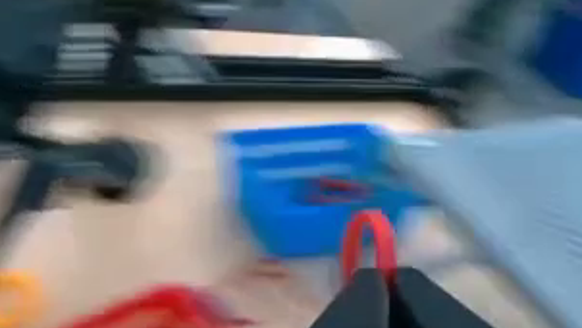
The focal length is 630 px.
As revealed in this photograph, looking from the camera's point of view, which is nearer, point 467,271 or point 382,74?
point 467,271

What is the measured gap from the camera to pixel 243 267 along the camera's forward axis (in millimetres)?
476

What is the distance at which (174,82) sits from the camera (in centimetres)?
65.3

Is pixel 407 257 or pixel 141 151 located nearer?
pixel 141 151

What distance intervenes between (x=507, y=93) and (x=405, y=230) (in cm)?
264.6

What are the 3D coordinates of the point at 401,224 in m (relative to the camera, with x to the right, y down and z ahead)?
(0.095, 0.052, 0.527)

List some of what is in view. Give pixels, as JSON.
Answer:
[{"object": "thin red rubber band", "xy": [367, 246]}]

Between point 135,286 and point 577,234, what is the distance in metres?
0.291

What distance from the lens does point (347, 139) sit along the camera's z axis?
58.0 cm

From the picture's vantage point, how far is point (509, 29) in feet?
10.047

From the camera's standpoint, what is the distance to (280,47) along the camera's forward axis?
804 mm

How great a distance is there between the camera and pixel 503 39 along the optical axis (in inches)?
122.94

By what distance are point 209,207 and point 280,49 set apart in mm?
330

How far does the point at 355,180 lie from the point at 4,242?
33.9cm

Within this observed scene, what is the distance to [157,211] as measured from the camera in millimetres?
509

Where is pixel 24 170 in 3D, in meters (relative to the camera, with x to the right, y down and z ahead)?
(-0.131, 0.004, 0.313)

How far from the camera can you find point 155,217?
0.502m
